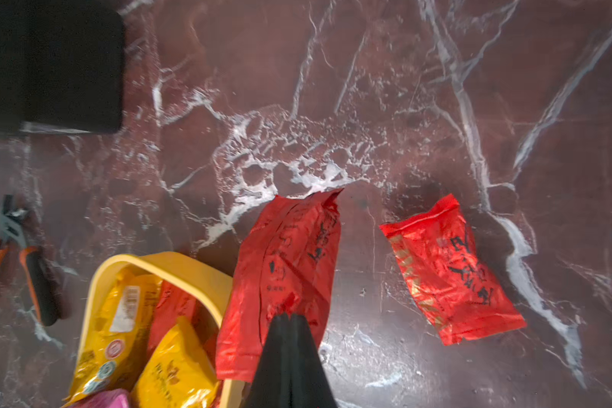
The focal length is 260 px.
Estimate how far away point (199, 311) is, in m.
0.252
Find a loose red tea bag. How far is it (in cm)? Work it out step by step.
Position in the image: (449, 268)
Endpoints: (413, 298), (480, 260)
Span in pixels = √((480 - 413)² + (298 - 260)²) = 77 px
Actual span ≈ 4.9 cm
Depth = focal length · actual span / span in pixels = 260 · 4.9 / 77 = 16.5 cm
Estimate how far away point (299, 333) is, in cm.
8.1
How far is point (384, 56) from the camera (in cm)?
21.9
